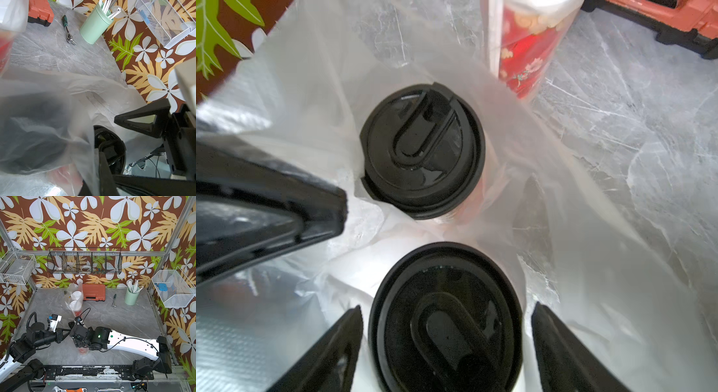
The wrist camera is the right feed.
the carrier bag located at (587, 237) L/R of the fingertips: Right
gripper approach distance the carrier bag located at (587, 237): 17.1 cm
